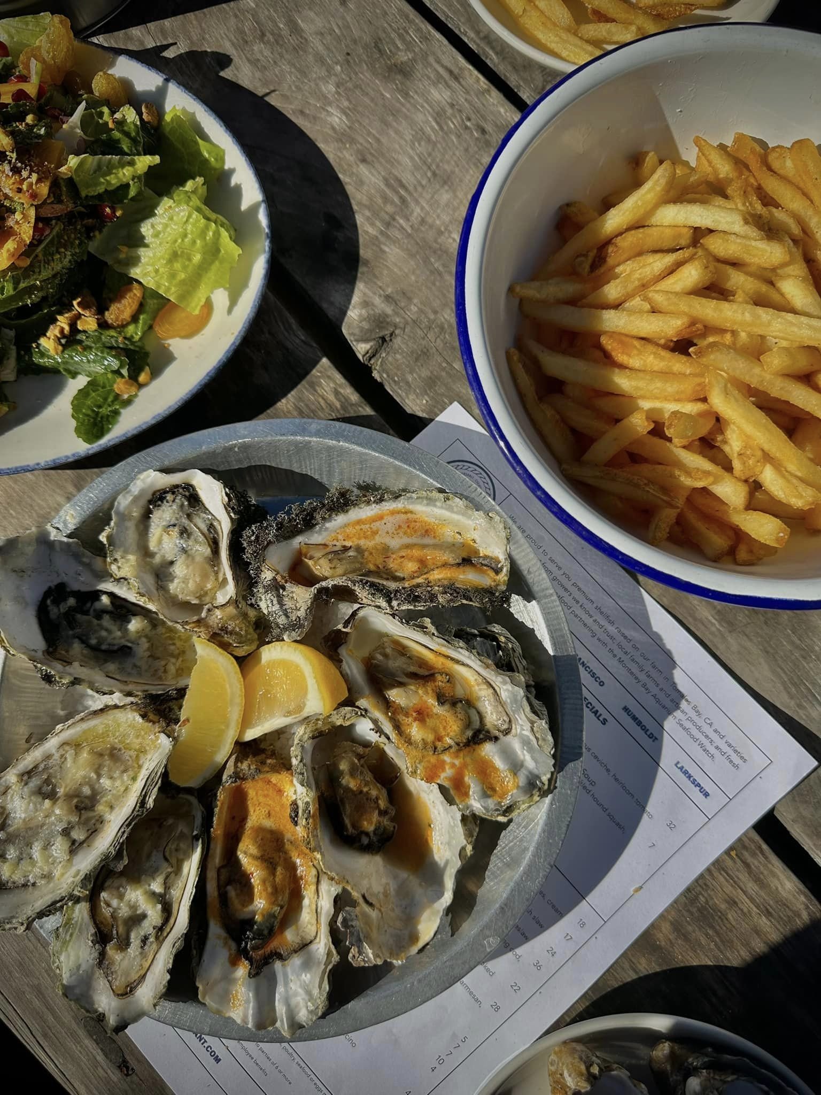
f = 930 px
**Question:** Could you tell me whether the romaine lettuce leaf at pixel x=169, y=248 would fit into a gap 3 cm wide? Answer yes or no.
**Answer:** No.

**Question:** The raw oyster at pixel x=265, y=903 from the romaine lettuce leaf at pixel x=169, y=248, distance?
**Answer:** Roughly 26.6 cm.

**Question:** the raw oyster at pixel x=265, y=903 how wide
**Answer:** Close to 4.9 cm.

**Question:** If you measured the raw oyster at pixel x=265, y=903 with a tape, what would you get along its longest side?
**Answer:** Approximately 11.1 cm.

